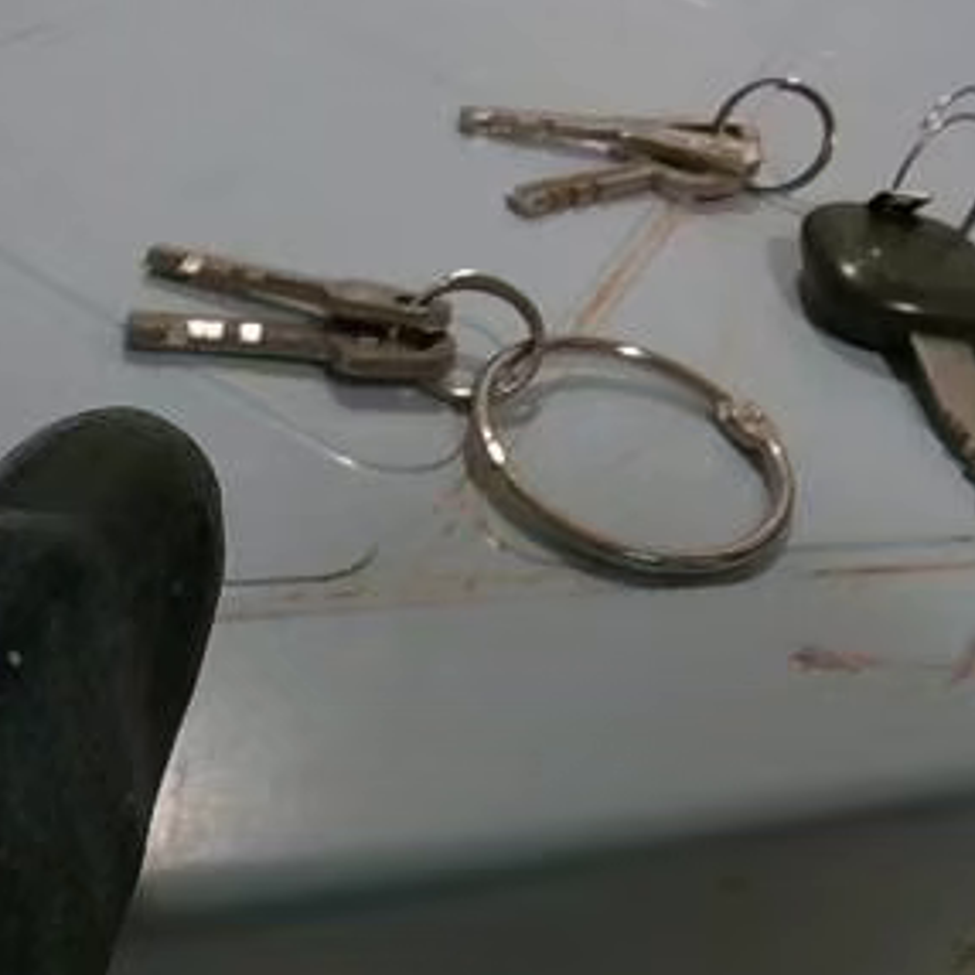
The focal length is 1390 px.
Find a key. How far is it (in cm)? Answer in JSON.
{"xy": [380, 359], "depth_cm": 17.6}
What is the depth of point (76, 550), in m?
0.08
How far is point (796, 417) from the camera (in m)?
0.20
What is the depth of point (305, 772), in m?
0.13
